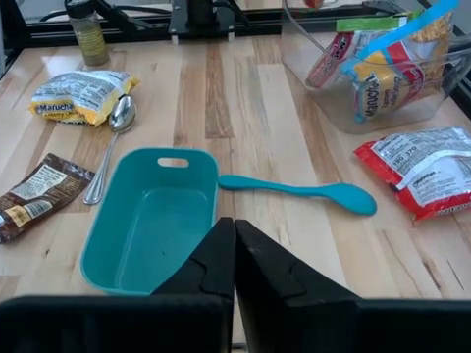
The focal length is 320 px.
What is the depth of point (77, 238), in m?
0.340
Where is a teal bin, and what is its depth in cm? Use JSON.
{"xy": [153, 224], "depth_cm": 34.2}
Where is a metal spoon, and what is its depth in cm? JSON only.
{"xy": [123, 113], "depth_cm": 44.7}
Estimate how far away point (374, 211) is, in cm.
33.8
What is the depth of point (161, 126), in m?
0.454
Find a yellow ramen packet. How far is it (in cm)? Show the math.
Location: (75, 99)
Endpoints: (31, 98), (119, 98)
Size in pixels = 119 − 31 = 88 px
Physical size ≈ 12.8 cm
Depth = focal length × physical size / size in pixels = 320 × 12.8 / 88 = 46.5 cm
